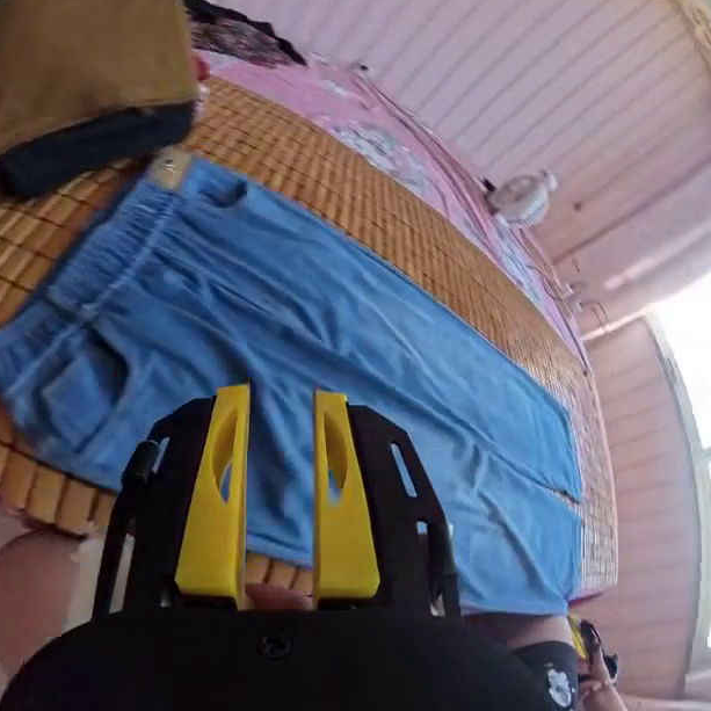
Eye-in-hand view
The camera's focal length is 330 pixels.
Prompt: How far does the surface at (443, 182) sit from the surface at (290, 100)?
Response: The distance is about 62.2 cm.

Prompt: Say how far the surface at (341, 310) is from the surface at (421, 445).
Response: It's about 20.3 cm.

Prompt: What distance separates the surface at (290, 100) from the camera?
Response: 73.8 cm from the camera.

